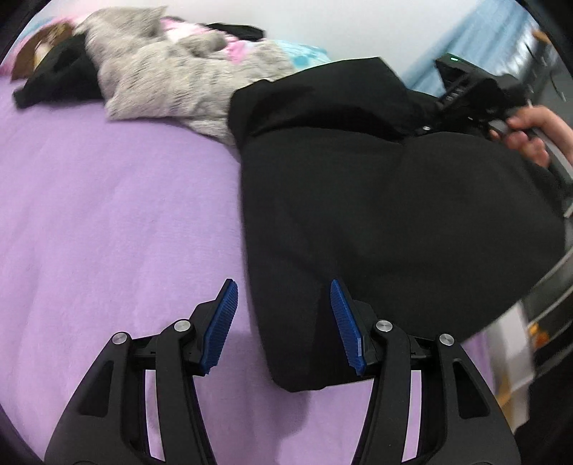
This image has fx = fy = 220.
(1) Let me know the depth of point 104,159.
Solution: roughly 21.7 cm
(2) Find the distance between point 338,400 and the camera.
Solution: roughly 16.3 cm
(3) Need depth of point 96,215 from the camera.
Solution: roughly 17.2 cm
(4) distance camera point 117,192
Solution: roughly 20.3 cm
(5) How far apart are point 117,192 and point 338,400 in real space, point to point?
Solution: roughly 32.7 cm
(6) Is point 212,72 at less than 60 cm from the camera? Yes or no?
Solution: yes
